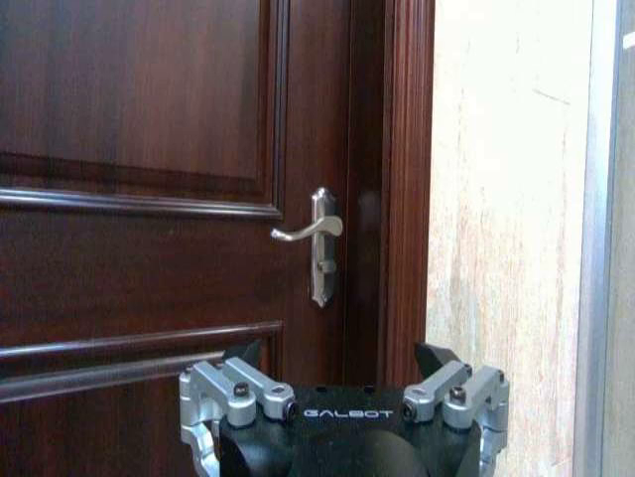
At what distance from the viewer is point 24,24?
0.37 meters

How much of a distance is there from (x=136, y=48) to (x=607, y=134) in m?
0.91

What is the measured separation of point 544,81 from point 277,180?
566mm

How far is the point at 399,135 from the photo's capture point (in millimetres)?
473

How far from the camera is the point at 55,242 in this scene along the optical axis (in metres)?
0.38

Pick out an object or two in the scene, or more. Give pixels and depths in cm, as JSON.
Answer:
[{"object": "dark wooden door", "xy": [139, 199], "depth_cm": 42.1}]

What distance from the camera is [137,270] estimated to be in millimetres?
420

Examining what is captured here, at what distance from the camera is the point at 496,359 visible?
59.9 centimetres

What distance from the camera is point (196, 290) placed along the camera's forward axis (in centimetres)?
45.4

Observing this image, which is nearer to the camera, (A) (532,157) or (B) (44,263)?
(B) (44,263)

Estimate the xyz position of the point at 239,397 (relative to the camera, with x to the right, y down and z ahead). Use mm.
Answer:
(-33, 46, 127)

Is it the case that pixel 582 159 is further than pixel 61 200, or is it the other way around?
pixel 582 159

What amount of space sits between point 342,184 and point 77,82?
0.38m

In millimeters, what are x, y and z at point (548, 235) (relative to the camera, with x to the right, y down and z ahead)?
(469, -10, 668)

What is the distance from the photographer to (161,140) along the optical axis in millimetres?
431

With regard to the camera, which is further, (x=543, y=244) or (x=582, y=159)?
(x=582, y=159)

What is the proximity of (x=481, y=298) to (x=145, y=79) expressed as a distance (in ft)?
1.94

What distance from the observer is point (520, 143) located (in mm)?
618
